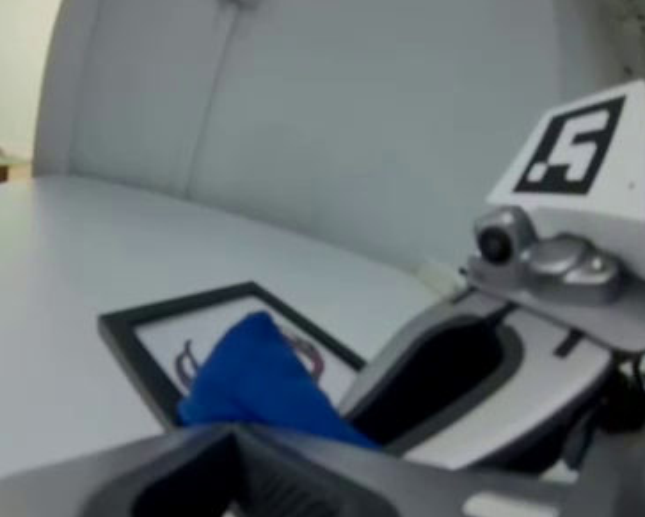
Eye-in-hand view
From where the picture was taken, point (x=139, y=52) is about 40.4 cm away.
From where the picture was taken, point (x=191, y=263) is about 25.7 cm away.
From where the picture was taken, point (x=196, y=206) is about 50.2 cm away.
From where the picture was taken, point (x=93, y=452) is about 6.5 cm away.
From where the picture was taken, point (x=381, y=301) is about 40.6 cm away.
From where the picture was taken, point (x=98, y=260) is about 18.6 cm away.
